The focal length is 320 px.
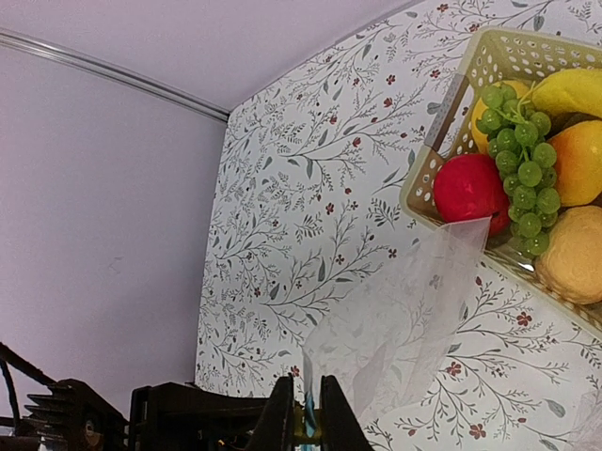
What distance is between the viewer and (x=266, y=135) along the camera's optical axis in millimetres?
645

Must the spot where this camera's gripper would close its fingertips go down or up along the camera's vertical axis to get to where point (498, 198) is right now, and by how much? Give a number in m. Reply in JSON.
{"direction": "up", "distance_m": 0.073}

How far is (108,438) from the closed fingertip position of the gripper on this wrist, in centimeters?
10.2

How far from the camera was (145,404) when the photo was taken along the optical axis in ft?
0.529

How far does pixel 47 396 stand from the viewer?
0.085 meters

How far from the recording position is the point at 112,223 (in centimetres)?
64.8

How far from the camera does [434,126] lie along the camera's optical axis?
0.268 metres

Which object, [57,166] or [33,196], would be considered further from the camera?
[57,166]

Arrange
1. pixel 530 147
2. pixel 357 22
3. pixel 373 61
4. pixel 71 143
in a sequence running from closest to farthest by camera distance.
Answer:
pixel 530 147
pixel 373 61
pixel 357 22
pixel 71 143

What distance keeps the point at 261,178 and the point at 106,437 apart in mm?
550

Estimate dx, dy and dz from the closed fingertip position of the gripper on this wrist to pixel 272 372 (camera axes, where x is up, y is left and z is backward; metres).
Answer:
(-0.190, 0.050, -0.390)

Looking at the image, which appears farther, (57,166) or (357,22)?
(57,166)

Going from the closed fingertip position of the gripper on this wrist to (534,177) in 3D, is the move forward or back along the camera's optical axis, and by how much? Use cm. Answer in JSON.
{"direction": "forward", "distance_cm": 8.6}

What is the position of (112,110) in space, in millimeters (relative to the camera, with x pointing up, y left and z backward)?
(278, 466, -659)

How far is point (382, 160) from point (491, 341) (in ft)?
0.859

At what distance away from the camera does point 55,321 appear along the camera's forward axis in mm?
529

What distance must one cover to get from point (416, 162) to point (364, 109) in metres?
0.210

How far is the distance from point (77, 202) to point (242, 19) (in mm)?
520

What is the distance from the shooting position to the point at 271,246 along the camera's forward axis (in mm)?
553

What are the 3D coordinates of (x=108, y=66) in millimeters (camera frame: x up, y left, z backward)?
(391, 480, -629)

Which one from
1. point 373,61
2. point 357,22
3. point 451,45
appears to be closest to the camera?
point 451,45

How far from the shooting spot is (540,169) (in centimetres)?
17.6

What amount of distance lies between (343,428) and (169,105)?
2.855 feet

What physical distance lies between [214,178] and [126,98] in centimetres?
32.5

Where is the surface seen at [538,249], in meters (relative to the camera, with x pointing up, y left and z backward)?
(-0.019, -0.177, -0.196)

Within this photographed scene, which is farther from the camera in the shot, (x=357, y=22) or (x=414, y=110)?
(x=357, y=22)

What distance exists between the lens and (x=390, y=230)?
380 mm
